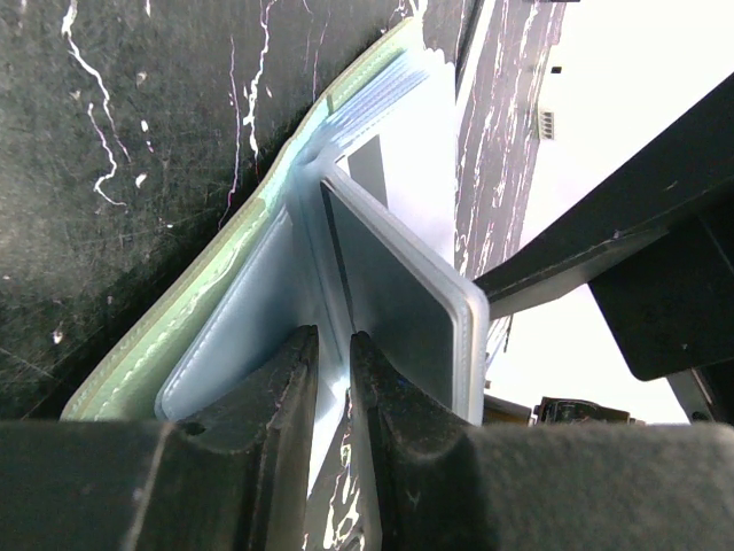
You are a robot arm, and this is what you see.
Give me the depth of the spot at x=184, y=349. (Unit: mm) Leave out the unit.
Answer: 89
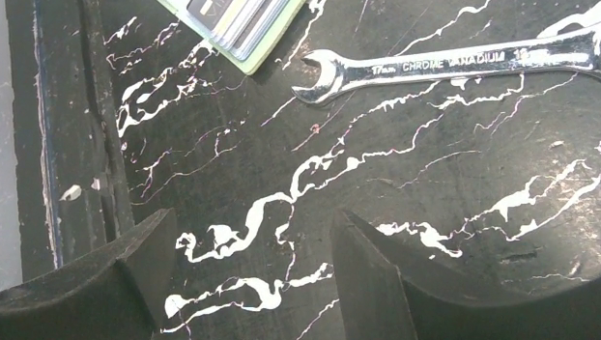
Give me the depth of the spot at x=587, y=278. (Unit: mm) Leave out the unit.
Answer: 182
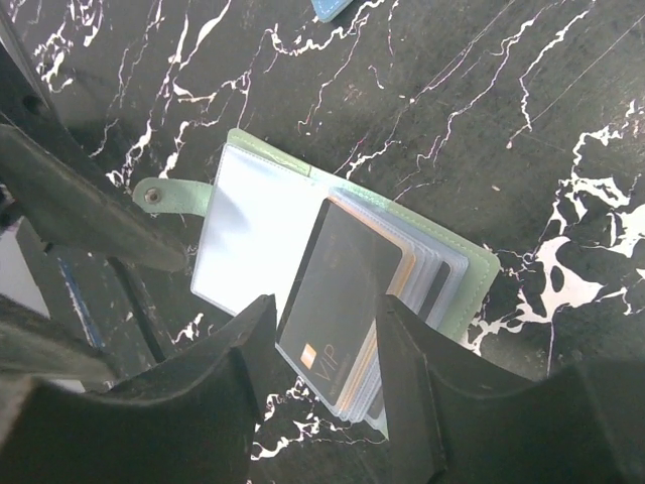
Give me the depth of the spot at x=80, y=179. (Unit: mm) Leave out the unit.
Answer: 168
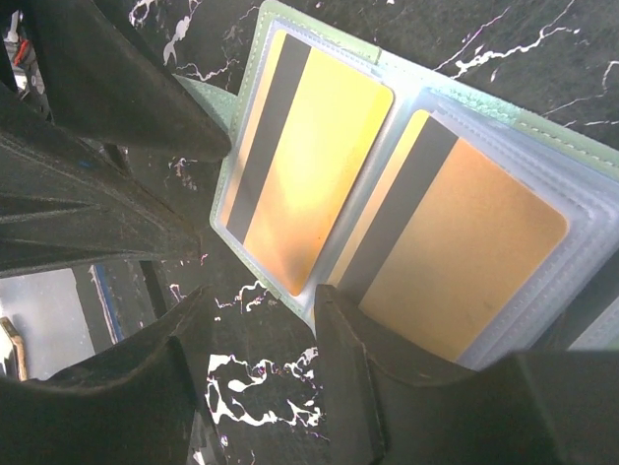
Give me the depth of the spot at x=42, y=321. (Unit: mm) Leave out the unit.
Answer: 450
